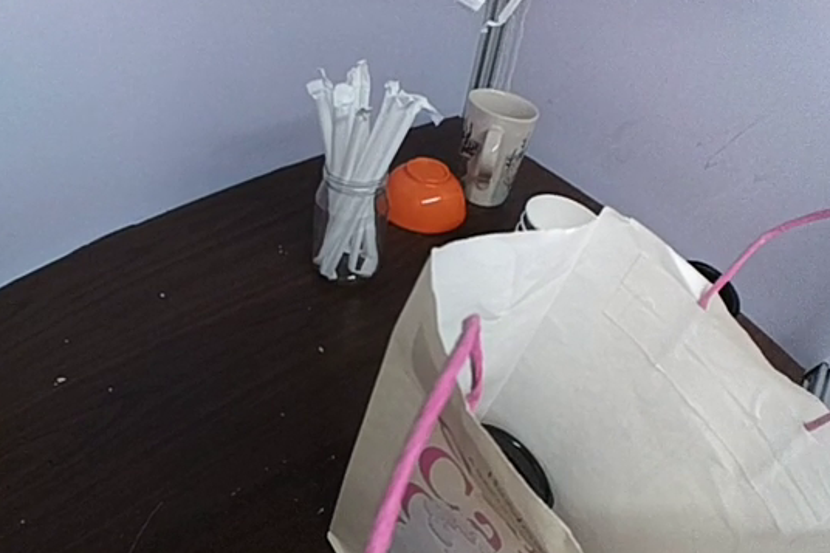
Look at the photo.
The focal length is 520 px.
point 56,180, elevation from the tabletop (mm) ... 86
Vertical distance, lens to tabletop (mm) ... 381
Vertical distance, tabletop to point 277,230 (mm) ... 0
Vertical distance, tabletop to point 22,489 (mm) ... 0
